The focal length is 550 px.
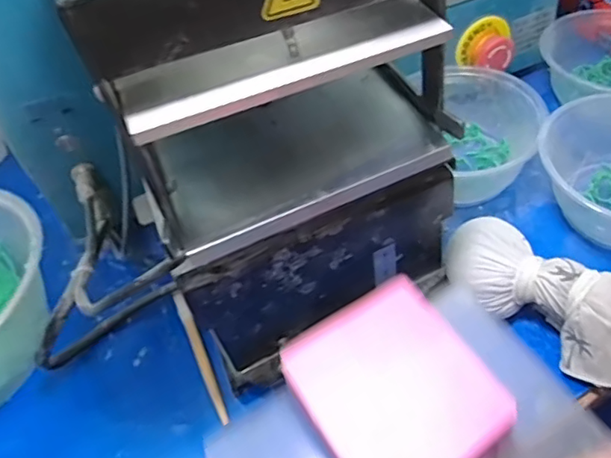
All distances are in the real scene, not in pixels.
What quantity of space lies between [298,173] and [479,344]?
12.0 centimetres

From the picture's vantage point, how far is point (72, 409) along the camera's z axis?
39.2 centimetres

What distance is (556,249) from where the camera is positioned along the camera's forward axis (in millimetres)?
394

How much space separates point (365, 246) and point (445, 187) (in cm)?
5.8

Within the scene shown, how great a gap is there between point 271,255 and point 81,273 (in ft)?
0.443

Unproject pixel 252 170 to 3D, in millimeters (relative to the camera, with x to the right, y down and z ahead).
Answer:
(-24, -31, 285)

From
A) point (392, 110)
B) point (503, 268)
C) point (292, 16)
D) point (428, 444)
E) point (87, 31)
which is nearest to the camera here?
point (87, 31)

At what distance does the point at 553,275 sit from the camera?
32.6 centimetres

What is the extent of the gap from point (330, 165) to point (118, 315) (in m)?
0.216

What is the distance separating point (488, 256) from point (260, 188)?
0.156 metres

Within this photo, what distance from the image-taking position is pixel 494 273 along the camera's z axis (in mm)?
341

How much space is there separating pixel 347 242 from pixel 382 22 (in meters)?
0.127

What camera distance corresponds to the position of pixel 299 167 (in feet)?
0.922

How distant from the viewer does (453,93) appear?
0.470 meters

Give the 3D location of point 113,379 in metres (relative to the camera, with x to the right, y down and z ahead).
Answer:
(-0.118, 0.093, 0.400)

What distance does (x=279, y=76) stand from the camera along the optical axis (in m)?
0.219

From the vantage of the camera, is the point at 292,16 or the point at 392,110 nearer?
the point at 292,16

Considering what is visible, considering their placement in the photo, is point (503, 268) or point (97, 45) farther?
point (503, 268)

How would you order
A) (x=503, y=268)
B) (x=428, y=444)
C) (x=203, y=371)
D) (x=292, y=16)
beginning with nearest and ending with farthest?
(x=292, y=16) < (x=428, y=444) < (x=503, y=268) < (x=203, y=371)

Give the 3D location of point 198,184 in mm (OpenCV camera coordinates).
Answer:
(-50, -24, 285)

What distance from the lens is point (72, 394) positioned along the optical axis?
15.73 inches

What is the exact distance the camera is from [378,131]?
0.951 feet
